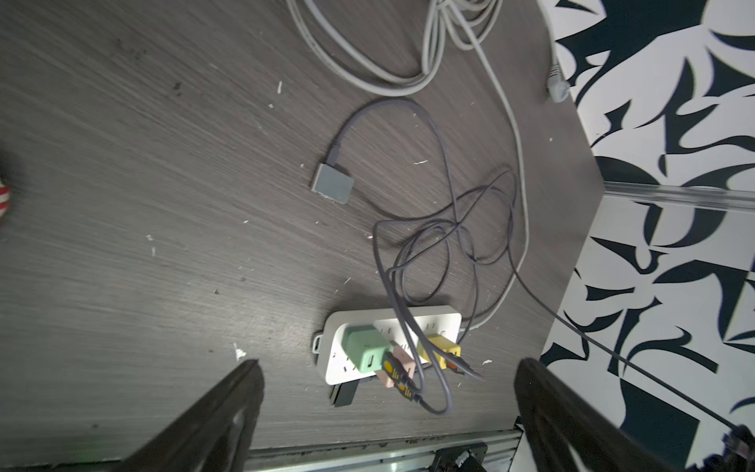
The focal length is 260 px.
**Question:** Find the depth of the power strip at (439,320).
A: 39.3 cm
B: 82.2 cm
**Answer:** A

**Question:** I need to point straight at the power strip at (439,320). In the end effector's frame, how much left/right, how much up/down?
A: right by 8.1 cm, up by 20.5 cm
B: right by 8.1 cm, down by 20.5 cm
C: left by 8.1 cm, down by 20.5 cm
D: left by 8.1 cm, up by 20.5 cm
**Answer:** B

